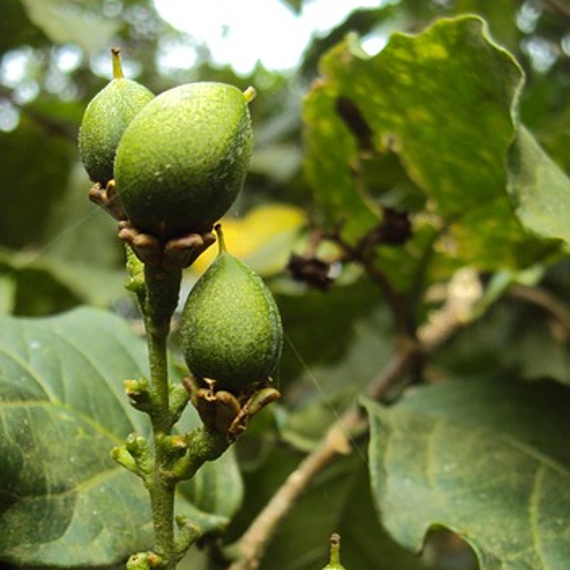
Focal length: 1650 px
### The large green leaf at (426,133) is how far from the camera?
(A) 12.7 inches
(B) 3.6 inches
(C) 6.8 inches
(A)

### Which has the lower depth value, the thin twig or the plant stem at (161,431)?
(A) the thin twig
(B) the plant stem
(B)

### Let me know whether the cluster of green fruit at (181,218) is farther from the camera than 4 inches.
(A) No
(B) Yes
(B)

### How much distance separates the camera from the point at (341,440)?
(A) 2.8 inches
(B) 6.0 inches
(C) 12.9 inches
(C)

### How far does the point at (552,202) lie from the point of view of this shot?
(A) 19.2 inches
(B) 5.9 inches
(C) 10.7 inches
(C)

